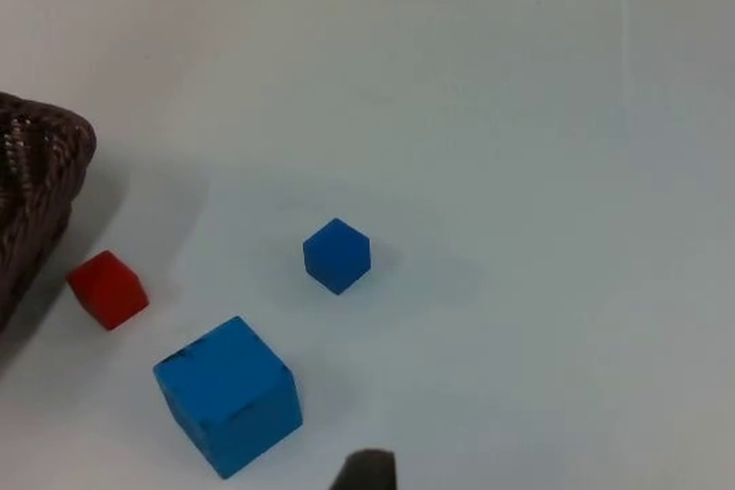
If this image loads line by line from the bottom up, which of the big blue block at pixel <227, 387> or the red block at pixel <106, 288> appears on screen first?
The big blue block
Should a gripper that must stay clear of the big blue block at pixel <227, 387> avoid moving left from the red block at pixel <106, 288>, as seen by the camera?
No
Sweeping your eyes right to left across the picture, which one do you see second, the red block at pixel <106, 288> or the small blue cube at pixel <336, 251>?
The red block
